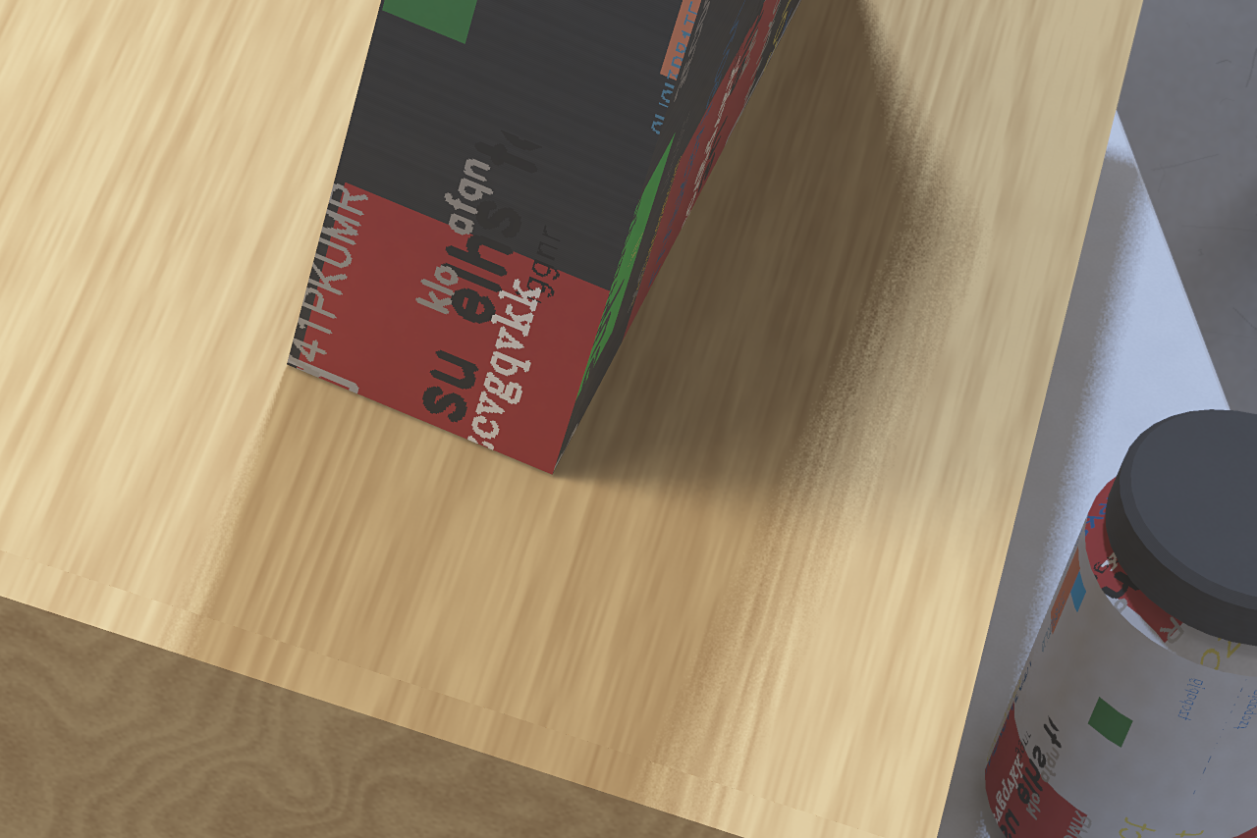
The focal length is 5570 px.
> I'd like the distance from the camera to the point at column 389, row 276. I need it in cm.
102.3 cm
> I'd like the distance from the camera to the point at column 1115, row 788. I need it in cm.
123.8 cm
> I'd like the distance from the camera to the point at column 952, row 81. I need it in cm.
114.7 cm
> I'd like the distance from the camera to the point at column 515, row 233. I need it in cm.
100.6 cm
